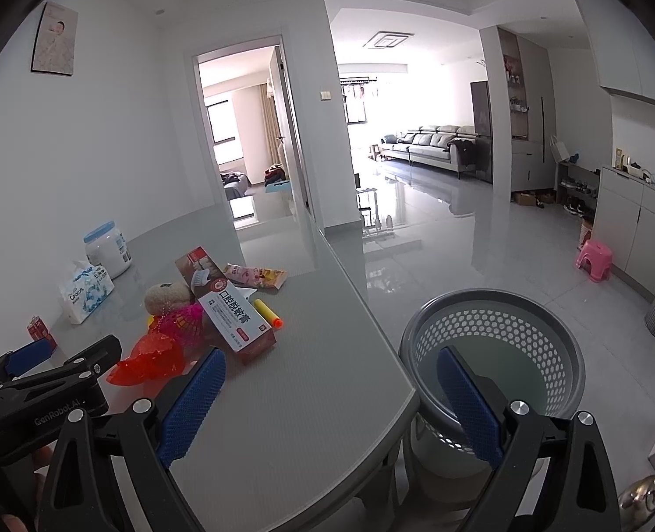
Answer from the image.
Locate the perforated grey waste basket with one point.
(497, 332)

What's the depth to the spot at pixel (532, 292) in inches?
The depth is 53.2 in.

